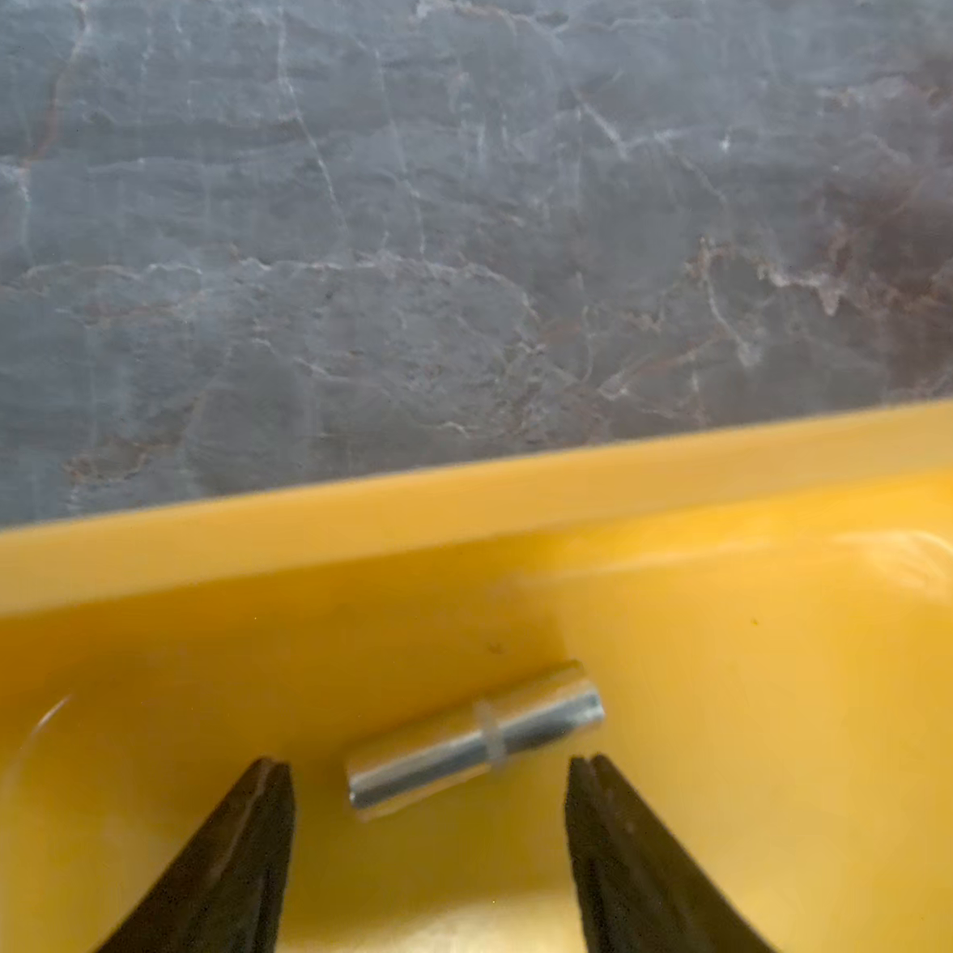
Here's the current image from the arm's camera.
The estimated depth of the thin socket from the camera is 0.10 metres.
